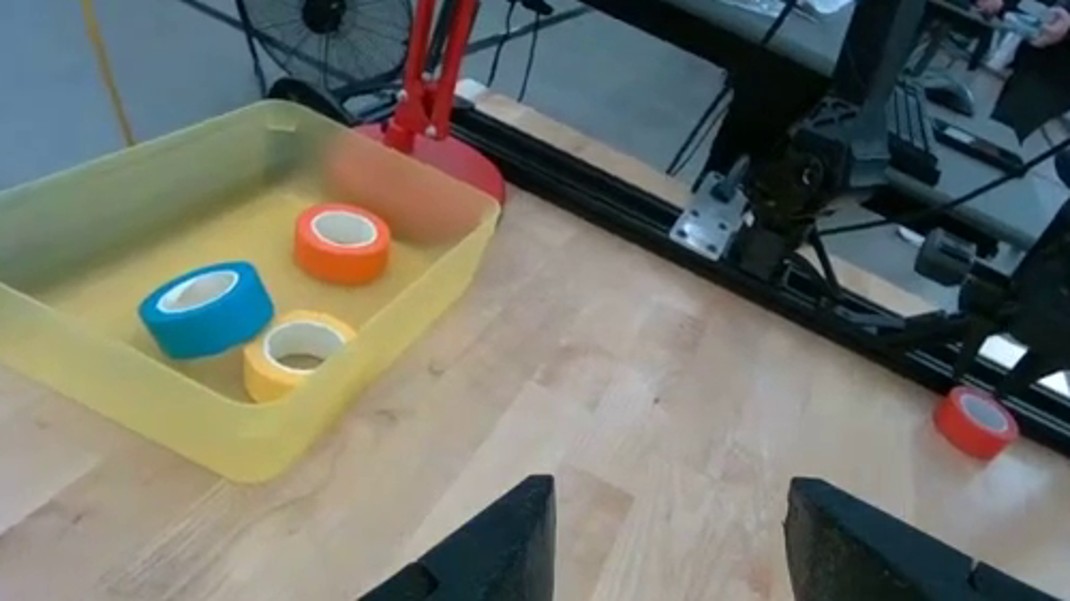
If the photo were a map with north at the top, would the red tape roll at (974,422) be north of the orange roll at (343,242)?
No.

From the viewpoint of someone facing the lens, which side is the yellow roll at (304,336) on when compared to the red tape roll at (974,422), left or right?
Right.

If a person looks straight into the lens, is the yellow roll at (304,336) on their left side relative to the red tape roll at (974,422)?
No.

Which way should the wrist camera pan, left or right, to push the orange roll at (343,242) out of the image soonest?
Right.

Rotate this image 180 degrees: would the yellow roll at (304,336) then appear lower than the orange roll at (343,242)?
No.

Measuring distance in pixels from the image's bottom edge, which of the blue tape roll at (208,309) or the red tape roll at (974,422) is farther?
The blue tape roll.

